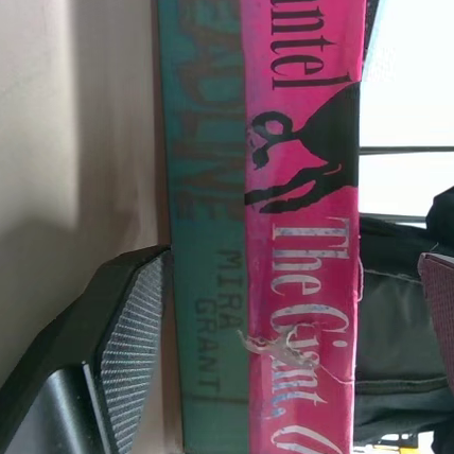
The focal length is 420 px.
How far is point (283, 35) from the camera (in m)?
0.105
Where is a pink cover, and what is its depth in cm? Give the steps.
Pixel: (303, 27)
Opposite edges: (246, 222), (358, 222)
Span in the image = 358 − 246 = 112 px
Physical span ≈ 3.0 cm
Distance = focal length × physical span / span in the image = 420 × 3.0 / 112 = 11.2 cm
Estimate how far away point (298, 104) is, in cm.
10.6
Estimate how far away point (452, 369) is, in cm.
9.1
